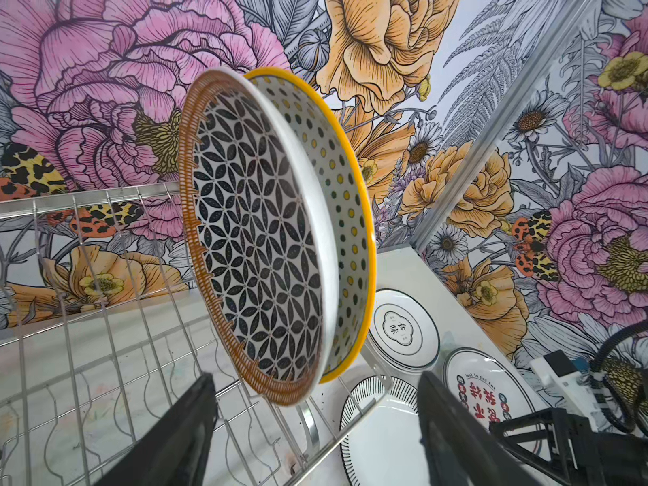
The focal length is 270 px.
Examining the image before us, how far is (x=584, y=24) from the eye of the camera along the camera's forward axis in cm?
54.3

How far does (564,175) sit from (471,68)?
12.00 inches

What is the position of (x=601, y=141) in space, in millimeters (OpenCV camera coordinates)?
(551, -189, 551)

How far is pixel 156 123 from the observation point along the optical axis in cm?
34.9

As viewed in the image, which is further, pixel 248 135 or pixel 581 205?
pixel 581 205

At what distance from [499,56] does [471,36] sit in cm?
11.1

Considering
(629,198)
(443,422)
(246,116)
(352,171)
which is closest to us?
(443,422)

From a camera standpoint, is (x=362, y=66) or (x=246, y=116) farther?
(x=362, y=66)

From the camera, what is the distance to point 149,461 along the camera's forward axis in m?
0.061

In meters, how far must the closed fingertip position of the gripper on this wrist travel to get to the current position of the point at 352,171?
0.086

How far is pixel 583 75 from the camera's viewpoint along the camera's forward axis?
0.556 metres

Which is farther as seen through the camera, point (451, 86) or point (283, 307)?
point (451, 86)

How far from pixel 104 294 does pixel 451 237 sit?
87.5 centimetres

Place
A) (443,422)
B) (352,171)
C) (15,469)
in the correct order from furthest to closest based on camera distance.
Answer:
(15,469) → (352,171) → (443,422)

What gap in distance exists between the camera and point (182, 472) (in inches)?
3.00

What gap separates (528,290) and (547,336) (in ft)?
0.351

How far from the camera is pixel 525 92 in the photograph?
63.2 cm

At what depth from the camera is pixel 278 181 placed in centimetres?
17.8

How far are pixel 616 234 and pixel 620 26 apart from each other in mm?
362

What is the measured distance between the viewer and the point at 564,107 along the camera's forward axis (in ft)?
1.927

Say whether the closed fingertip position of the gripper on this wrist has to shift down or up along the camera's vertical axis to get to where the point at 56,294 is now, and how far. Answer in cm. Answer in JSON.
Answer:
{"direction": "down", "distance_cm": 3.1}

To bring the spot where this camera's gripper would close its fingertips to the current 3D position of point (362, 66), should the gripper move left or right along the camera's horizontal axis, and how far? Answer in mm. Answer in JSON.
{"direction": "right", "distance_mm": 64}

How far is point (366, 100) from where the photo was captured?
18.83 inches

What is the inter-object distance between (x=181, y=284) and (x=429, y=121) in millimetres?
614

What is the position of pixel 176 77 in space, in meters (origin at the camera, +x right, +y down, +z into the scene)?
(-0.182, -0.190, 0.327)

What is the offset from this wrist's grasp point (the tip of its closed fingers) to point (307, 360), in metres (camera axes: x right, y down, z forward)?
(-0.007, 0.018, 0.071)

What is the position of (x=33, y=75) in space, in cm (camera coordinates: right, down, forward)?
(-29.8, -16.0, 26.8)
